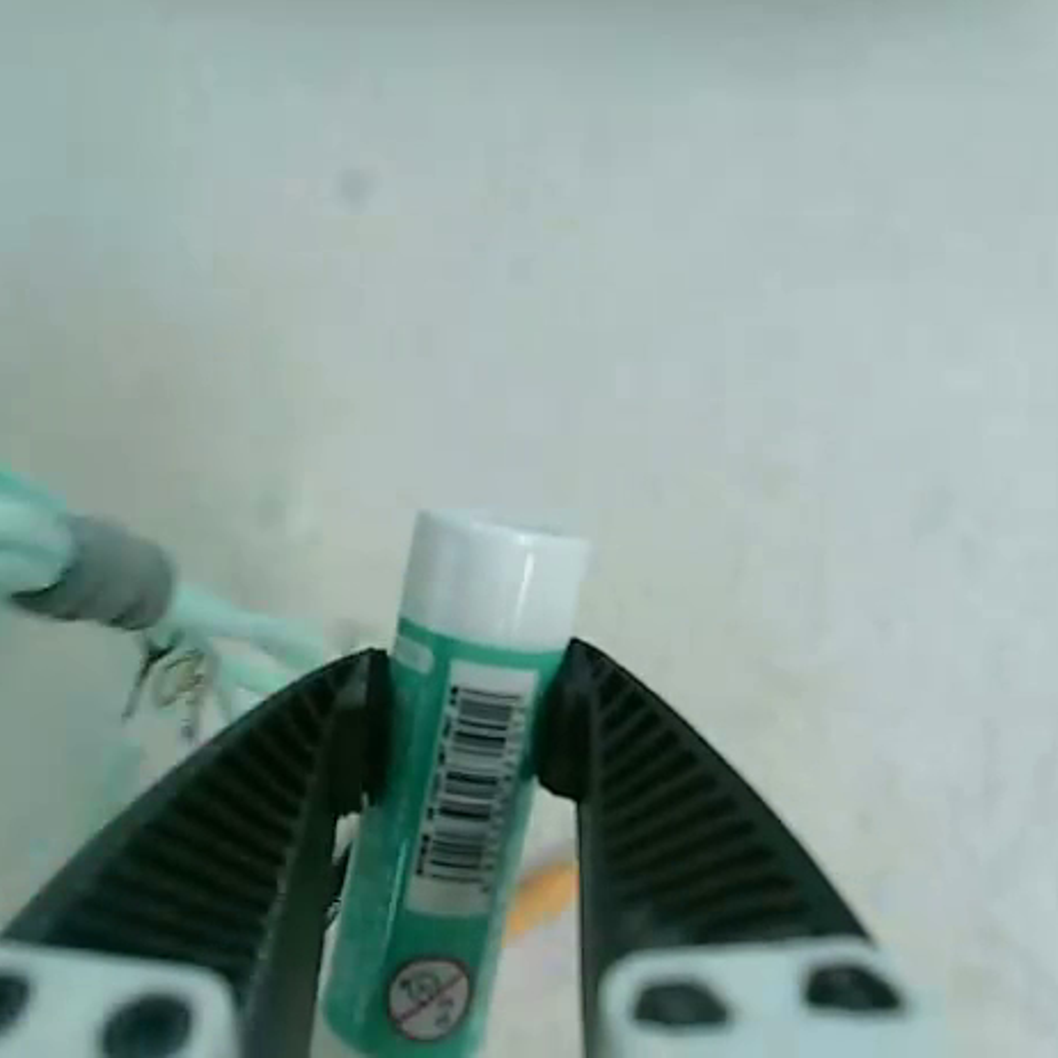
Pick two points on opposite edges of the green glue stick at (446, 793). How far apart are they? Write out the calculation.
Real size: about 1.9 cm
Opposite edges: (385, 781), (531, 811)
Size in pixels = sqrt((531 - 385)^2 + (811 - 781)^2) = 149 px
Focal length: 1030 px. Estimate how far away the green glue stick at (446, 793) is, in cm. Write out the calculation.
Distance = focal length * real size / size in pixels = 1030 * 1.9 / 149 = 13.1 cm
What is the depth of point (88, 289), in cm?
35.6
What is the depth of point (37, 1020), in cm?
7.2
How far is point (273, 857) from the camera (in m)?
0.10
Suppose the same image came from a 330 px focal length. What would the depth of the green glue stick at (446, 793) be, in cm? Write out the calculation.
Distance = focal length * real size / size in pixels = 330 * 1.9 / 149 = 4.2 cm
